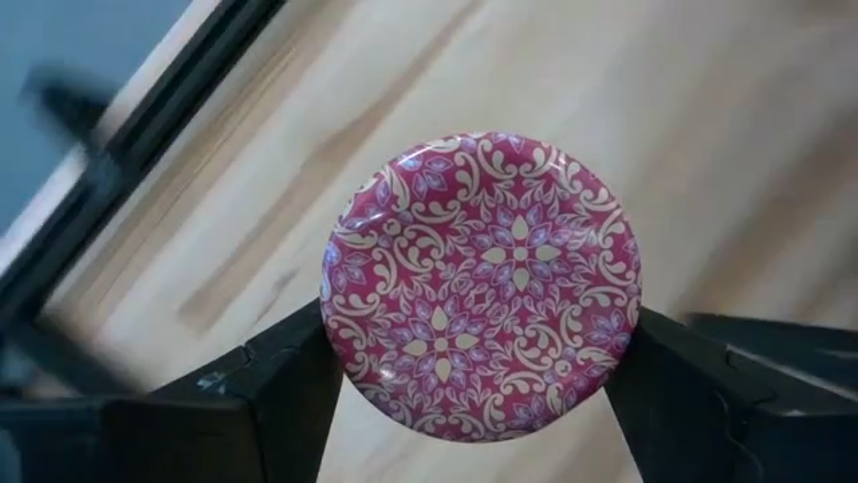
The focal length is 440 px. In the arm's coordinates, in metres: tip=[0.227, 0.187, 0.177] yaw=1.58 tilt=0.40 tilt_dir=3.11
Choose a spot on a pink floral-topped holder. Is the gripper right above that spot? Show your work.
Pink floral-topped holder: at (480, 281)
Where the gripper would land: (472, 321)
Offset right in the picture ≈ -0.002 m
Offset up in the picture ≈ 0.011 m
Picture right, in the arm's axes = (cos(yaw), sin(yaw)) = (cos(1.58), sin(1.58)) = (-0.009, 1.000)
Picture up, in the arm's axes = (-sin(yaw), cos(yaw)) = (-1.000, -0.009)
Move = offset right * picture right + offset up * picture up = -0.002 * (-0.009, 1.000) + 0.011 * (-1.000, -0.009) = (-0.011, -0.002) m
Target = tip + move = (0.227, 0.187) + (-0.011, -0.002) = (0.216, 0.185) m
Distance to move = sqrt((-0.011)^2 + (-0.002)^2) = 0.011 m
Lined up (within 0.02 m)? 0.011 < 0.02, so yes
